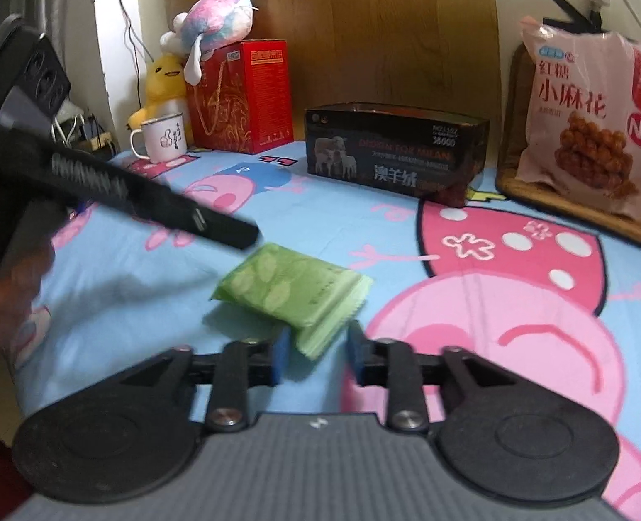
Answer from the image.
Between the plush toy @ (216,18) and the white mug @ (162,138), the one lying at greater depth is the white mug.
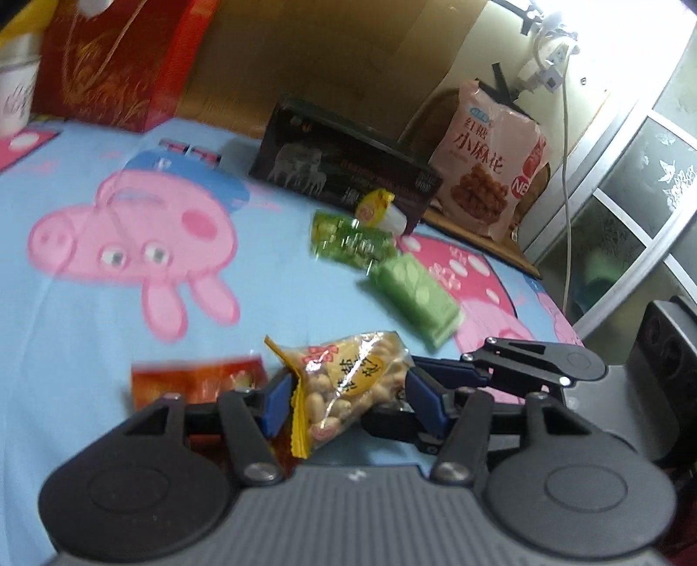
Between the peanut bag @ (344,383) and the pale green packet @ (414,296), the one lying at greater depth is the pale green packet.
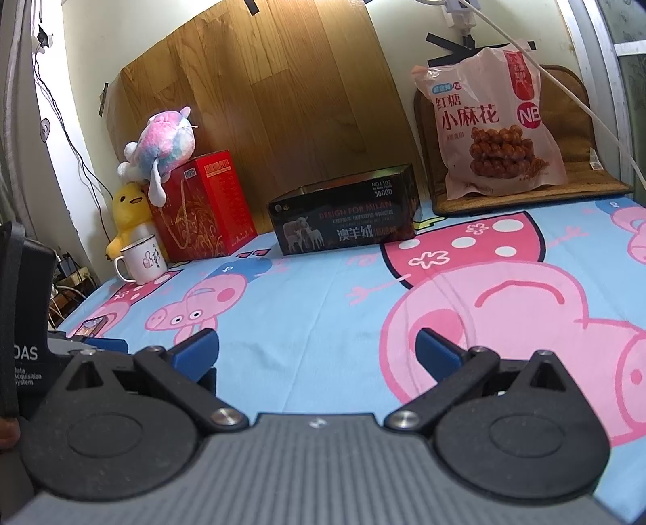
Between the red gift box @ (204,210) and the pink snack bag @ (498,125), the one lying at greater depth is the red gift box.
